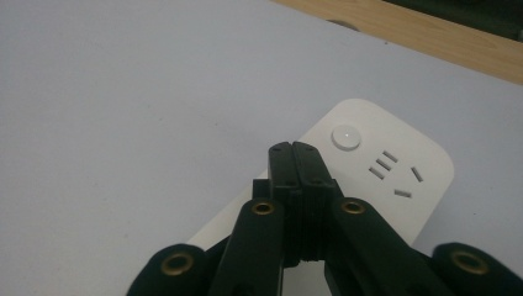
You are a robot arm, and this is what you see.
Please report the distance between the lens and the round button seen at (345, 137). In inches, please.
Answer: about 5.2 inches
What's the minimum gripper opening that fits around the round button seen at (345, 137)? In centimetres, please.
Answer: about 1.4 centimetres
